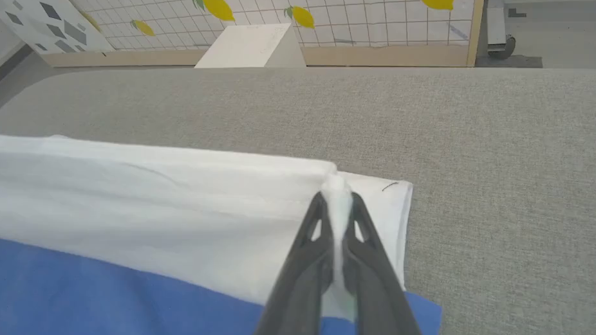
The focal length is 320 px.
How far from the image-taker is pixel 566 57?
698 millimetres

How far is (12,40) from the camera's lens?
5.819 feet

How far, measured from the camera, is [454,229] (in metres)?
0.19

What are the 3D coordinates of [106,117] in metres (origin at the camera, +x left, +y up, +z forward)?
(0.229, 0.060, 0.400)

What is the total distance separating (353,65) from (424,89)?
0.67m

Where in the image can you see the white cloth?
[139, 204]

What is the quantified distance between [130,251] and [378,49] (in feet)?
2.70

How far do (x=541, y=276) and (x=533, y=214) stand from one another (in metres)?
0.04

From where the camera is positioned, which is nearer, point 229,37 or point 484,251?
point 484,251

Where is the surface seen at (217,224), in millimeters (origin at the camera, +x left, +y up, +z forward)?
(33, -24, 136)

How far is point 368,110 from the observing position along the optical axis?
27.8 cm

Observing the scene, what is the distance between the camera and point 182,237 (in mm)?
146

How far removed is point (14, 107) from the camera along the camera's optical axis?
52.9cm

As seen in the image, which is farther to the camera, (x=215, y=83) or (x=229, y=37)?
(x=229, y=37)

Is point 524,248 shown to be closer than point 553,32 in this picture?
Yes

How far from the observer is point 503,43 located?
0.69 metres

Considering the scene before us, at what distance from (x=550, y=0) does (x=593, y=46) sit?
0.16 meters

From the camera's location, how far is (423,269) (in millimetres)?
181
